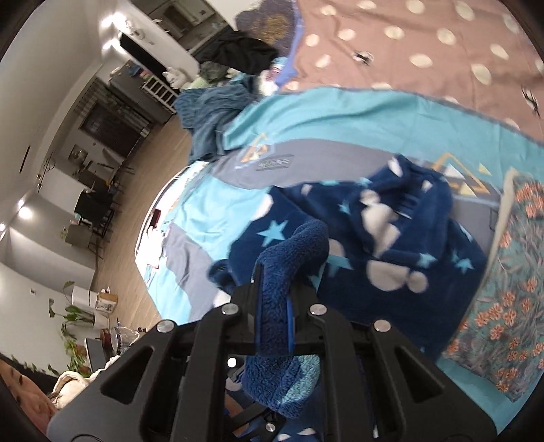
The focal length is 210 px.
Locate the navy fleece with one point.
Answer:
(292, 252)

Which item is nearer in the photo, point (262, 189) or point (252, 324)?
point (252, 324)

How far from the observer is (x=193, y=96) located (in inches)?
35.53

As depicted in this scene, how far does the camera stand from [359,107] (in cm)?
46.5

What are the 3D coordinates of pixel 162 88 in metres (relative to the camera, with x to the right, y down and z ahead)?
(-1.914, -2.207, 2.703)

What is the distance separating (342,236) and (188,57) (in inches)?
107.05

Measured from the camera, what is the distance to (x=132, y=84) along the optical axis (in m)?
2.37

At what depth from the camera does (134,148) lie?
340.1cm

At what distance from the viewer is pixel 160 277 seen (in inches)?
28.17

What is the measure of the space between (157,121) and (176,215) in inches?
133.87

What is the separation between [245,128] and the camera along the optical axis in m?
0.75

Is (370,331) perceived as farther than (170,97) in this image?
No

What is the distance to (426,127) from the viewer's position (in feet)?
1.20

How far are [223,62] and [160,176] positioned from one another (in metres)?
1.86

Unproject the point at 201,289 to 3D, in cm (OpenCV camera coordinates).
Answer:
(-21.0, 20.6, 55.0)

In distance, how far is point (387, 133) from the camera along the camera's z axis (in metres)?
0.41

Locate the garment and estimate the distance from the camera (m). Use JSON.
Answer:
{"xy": [391, 238], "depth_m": 0.250}

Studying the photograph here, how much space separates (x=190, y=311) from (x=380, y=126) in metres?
0.73

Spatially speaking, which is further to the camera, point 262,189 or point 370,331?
point 262,189
